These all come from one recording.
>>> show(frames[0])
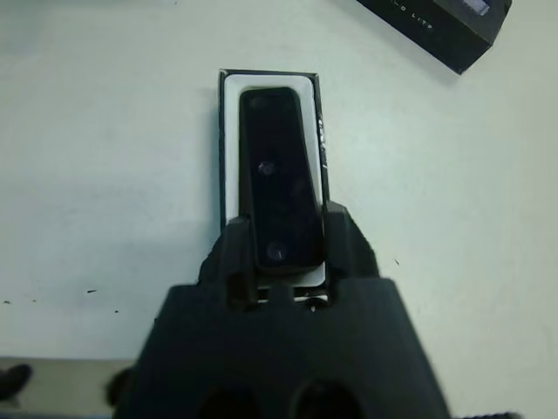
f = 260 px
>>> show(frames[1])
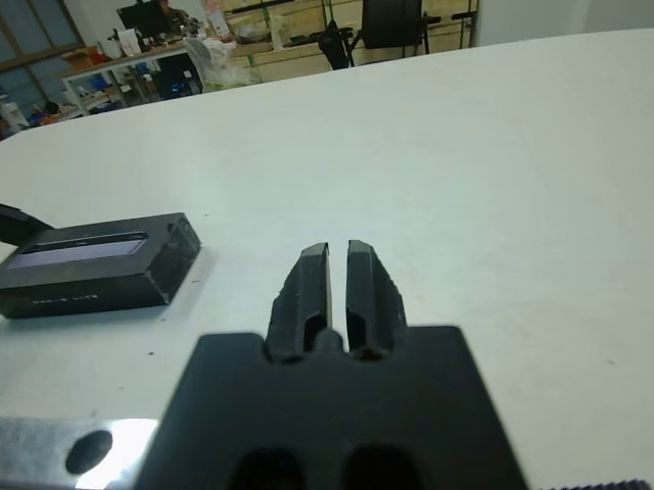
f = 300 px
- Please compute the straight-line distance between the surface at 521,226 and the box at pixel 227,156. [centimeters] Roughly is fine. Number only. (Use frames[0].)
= 17
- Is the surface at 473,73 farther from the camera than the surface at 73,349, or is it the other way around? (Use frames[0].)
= surface at 473,73
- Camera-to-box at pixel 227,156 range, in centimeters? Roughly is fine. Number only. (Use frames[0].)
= 11
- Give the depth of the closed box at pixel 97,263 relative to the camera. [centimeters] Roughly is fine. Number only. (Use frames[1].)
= 17
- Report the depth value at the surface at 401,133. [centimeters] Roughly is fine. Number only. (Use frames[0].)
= 15
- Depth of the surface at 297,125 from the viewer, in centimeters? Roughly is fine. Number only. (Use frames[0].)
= 11
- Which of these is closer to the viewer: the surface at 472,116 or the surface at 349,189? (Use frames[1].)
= surface at 349,189
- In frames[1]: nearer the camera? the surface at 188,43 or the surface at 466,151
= surface at 466,151
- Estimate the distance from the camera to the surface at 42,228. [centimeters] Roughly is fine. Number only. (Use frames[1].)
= 21
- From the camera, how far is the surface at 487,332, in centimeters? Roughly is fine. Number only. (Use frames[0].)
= 14
